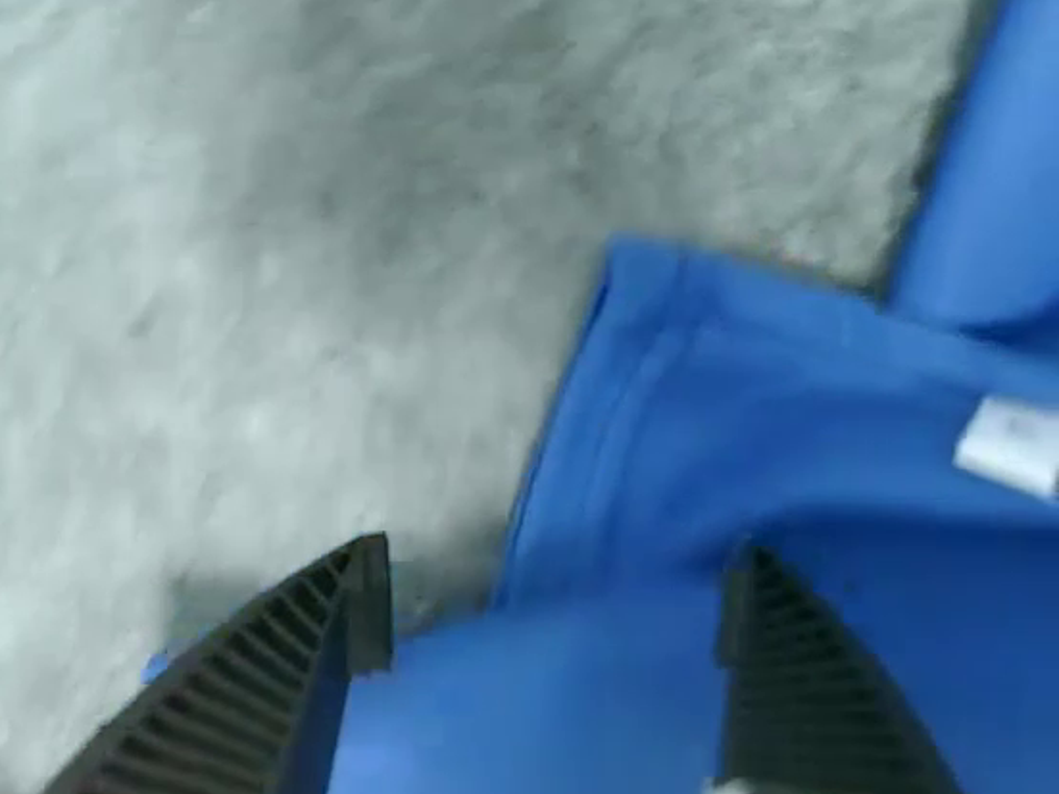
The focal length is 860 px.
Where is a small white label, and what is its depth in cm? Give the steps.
Location: (1009, 441)
Opposite edges: (1005, 483), (1018, 403)
Size in pixels = sqrt((1018 - 1005)^2 + (483 - 403)^2) = 81 px
Actual size: about 1.4 cm
Distance = focal length * actual size / size in pixels = 860 * 1.4 / 81 = 14.9 cm
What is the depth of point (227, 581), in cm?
18.2
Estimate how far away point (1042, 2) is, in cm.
13.7
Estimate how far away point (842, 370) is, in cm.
15.8
